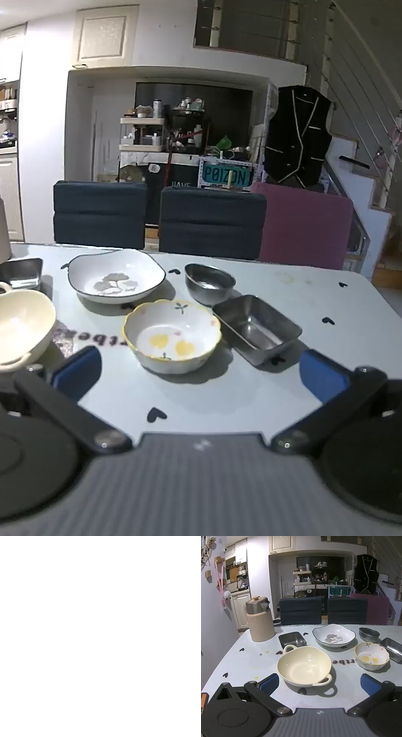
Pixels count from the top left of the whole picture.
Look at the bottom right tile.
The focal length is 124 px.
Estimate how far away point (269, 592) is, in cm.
193.4
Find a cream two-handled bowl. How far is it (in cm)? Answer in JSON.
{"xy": [303, 665], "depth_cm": 46.1}
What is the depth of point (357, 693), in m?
0.352
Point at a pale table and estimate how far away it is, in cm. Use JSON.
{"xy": [237, 662], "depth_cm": 46.3}
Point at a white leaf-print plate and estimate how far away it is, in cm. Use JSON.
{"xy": [334, 636], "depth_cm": 64.8}
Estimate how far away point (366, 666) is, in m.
0.416
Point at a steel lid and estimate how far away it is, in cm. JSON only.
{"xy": [256, 607], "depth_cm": 52.8}
